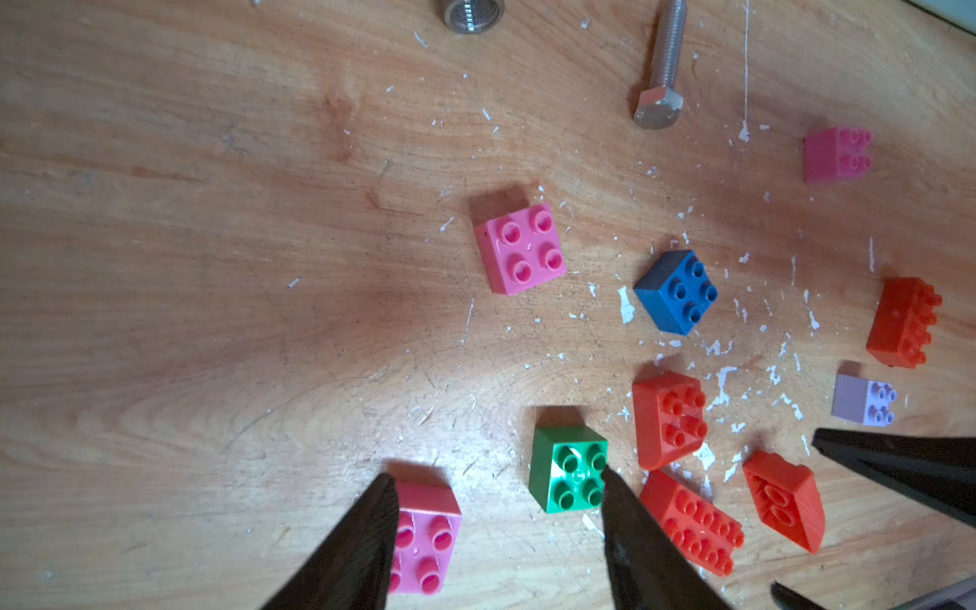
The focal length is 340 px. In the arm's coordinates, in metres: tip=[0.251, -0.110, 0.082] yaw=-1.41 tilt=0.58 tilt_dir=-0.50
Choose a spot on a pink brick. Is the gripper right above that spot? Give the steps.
Pink brick: at (422, 533)
Spot straight below the gripper: (438, 409)
Error right in the image ≈ -0.012 m
Error up in the image ≈ -0.041 m
Image right, in the arm's axes = (cos(yaw), sin(yaw)) = (cos(-1.41), sin(-1.41)) = (0.160, -0.987)
Image up, in the arm's axes = (-sin(yaw), cos(yaw)) = (0.987, 0.160)
Move = error right × image right + error up × image up = -0.012 × (0.160, -0.987) + (-0.041) × (0.987, 0.160) = (-0.042, 0.005) m
Target = tip + move = (0.251, -0.110) + (-0.042, 0.005) = (0.209, -0.105) m
Length of the move = √((-0.042)² + 0.005²) = 0.042 m
Lined up (within 0.02 m)? 0.042 ≥ 0.02, so no
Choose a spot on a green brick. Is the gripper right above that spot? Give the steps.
Green brick: at (570, 470)
Spot straight below the gripper: (438, 409)
Error right in the image ≈ 0.057 m
Error up in the image ≈ -0.026 m
Image right, in the arm's axes = (cos(yaw), sin(yaw)) = (cos(-1.41), sin(-1.41)) = (0.160, -0.987)
Image up, in the arm's axes = (-sin(yaw), cos(yaw)) = (0.987, 0.160)
Move = error right × image right + error up × image up = 0.057 × (0.160, -0.987) + (-0.026) × (0.987, 0.160) = (-0.017, -0.060) m
Target = tip + move = (0.251, -0.110) + (-0.017, -0.060) = (0.234, -0.170) m
Length of the move = √((-0.017)² + (-0.060)²) = 0.062 m
Lined up (within 0.02 m)? 0.062 ≥ 0.02, so no
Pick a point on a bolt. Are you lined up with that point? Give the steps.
Bolt: at (658, 68)
Spot straight below the gripper: (438, 409)
Error right in the image ≈ 0.115 m
Error up in the image ≈ 0.162 m
Image right, in the arm's axes = (cos(yaw), sin(yaw)) = (cos(-1.41), sin(-1.41)) = (0.160, -0.987)
Image up, in the arm's axes = (-sin(yaw), cos(yaw)) = (0.987, 0.160)
Move = error right × image right + error up × image up = 0.115 × (0.160, -0.987) + 0.162 × (0.987, 0.160) = (0.178, -0.088) m
Target = tip + move = (0.251, -0.110) + (0.178, -0.088) = (0.429, -0.198) m
Length of the move = √(0.178² + (-0.088)²) = 0.199 m
Lined up (within 0.02 m)? 0.199 ≥ 0.02, so no
